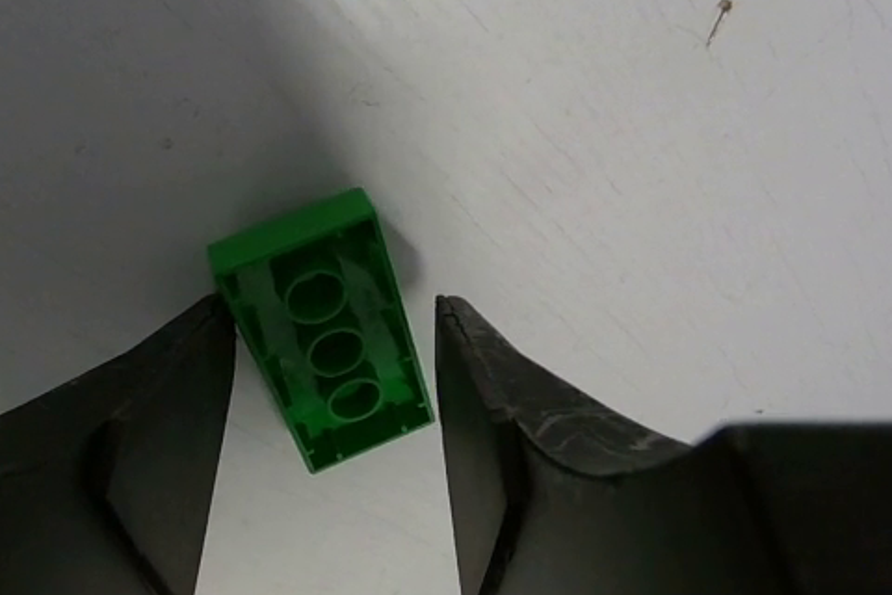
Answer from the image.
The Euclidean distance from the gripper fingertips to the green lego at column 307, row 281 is 0.010 m.
